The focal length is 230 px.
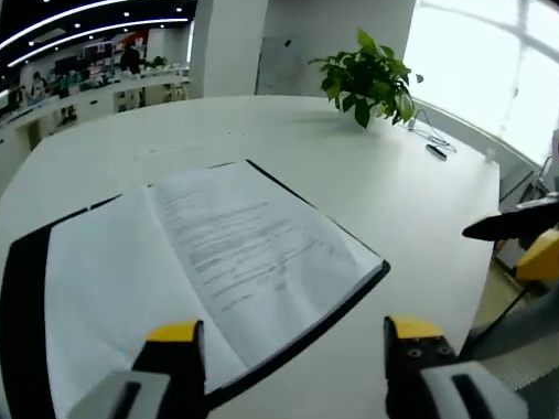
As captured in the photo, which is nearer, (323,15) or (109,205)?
(109,205)

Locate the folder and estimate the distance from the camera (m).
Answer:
(215, 259), 0.226 m

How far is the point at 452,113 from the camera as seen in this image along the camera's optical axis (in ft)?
5.30

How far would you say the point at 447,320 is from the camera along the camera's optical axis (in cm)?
18.9

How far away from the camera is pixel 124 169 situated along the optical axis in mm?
374

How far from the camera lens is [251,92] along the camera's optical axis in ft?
9.24

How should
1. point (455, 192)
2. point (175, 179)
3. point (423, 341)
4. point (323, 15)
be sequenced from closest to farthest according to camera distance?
point (423, 341) → point (175, 179) → point (455, 192) → point (323, 15)

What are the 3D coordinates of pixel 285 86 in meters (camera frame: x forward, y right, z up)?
(3.053, 0.058, 1.795)

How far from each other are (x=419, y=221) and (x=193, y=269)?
13.72 inches

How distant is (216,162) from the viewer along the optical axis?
0.42 metres

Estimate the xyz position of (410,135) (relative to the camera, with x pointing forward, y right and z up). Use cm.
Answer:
(91.0, 60.0, 35.0)

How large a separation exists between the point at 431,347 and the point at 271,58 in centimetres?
383.2

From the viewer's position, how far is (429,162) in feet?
2.06

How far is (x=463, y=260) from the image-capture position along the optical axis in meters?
0.27

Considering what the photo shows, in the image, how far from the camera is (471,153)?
3.336 feet

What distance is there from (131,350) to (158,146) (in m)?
0.45

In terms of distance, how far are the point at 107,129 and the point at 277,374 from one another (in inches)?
32.03

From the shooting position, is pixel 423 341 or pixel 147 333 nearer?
pixel 423 341
